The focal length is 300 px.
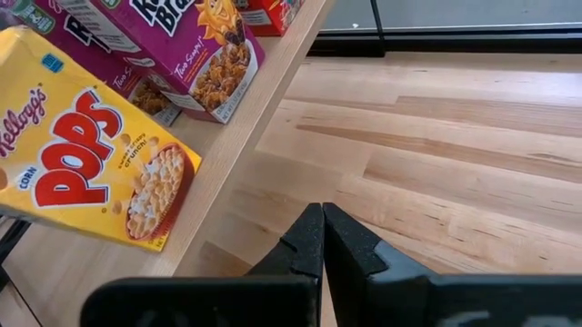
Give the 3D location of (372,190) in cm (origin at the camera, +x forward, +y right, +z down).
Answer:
(31.5, 8.1, 2.9)

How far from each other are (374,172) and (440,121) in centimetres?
9.1

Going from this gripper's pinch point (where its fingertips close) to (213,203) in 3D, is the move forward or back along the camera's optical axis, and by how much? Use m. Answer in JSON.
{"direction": "forward", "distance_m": 0.091}

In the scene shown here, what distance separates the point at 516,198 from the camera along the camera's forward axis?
25.7cm

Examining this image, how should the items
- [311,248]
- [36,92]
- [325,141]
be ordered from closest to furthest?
[311,248] < [36,92] < [325,141]

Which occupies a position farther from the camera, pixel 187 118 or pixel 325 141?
pixel 325 141

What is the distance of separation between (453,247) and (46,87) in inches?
11.97

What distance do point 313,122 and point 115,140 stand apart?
0.869 ft

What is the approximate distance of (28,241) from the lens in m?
0.268

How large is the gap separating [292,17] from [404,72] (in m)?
0.180

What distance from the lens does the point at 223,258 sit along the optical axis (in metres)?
0.351

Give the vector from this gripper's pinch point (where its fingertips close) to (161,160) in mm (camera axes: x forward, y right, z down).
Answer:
(81, -98, -21)

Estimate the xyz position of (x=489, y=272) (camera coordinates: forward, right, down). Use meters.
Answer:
(0.240, 0.159, 0.089)

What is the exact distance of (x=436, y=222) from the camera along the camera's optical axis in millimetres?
274

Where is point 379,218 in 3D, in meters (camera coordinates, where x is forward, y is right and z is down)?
(0.298, 0.084, 0.056)

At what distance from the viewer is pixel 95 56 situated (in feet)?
0.659

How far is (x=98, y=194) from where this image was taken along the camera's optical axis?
0.516 feet

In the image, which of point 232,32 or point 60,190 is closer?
point 60,190

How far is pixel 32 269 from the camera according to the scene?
24.6 cm

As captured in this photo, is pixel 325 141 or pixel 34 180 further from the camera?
pixel 325 141

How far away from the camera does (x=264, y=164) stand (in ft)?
1.290

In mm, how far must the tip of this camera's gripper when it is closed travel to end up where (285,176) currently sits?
263

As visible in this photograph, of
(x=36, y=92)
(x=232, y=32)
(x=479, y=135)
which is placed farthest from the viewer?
(x=479, y=135)

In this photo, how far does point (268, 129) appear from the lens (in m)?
0.421

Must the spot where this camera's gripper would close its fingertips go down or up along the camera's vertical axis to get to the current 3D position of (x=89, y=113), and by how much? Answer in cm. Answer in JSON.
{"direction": "up", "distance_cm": 4.5}

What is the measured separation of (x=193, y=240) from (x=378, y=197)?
7.61 inches

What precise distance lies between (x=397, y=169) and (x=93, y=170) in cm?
26.9
